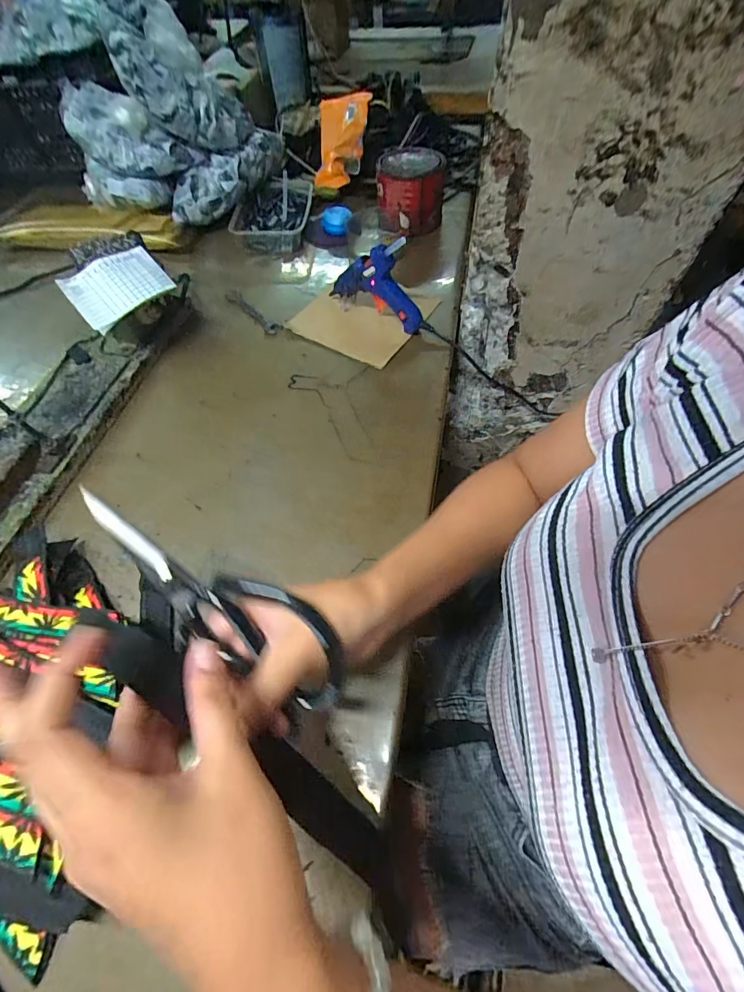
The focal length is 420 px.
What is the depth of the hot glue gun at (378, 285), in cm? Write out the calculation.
Edges: (404, 237), (405, 332)
Physical size ≈ 12.1 cm
Size in the image = √((405 − 404)² + (332 − 237)²) = 95 px
Depth = focal length × physical size / size in the image = 420 × 12.1 / 95 = 53.5 cm
